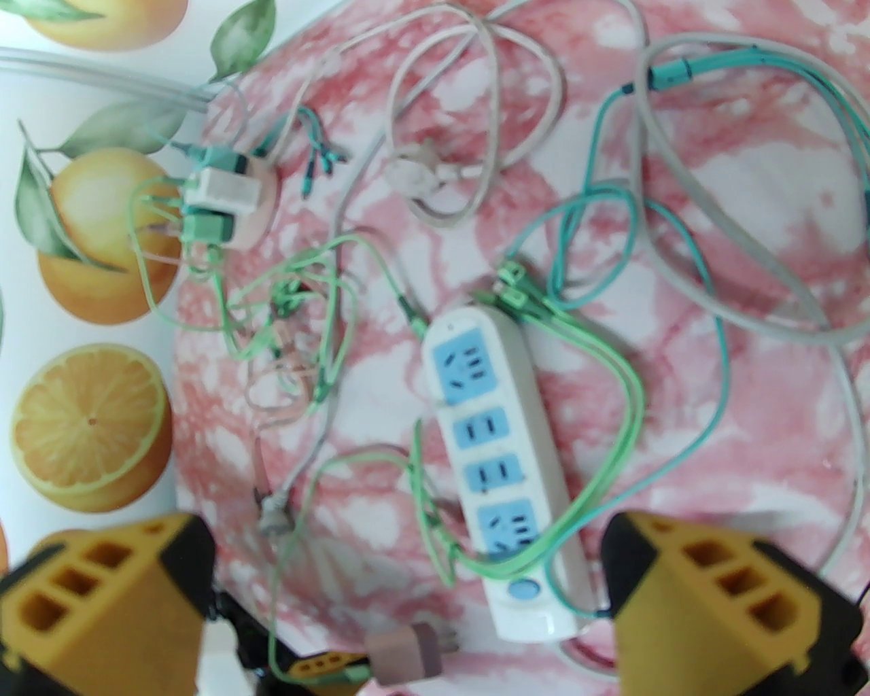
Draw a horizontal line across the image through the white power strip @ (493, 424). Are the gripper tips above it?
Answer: No.
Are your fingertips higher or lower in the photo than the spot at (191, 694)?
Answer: The fingertips are higher in the photo.
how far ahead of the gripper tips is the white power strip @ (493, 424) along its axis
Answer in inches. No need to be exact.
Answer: 5 inches or so.
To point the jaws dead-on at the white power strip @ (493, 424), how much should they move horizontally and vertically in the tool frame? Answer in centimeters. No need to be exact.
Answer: Move 4 centimeters right and 6 centimeters down.
